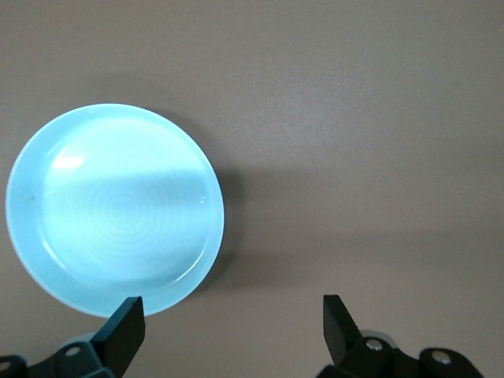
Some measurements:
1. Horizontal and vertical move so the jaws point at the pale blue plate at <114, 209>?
left 4.5 in, then up 1.2 in
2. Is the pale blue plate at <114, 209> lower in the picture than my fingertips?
no
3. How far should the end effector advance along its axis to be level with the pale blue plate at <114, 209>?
~4.6 in
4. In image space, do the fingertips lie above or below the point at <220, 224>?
below
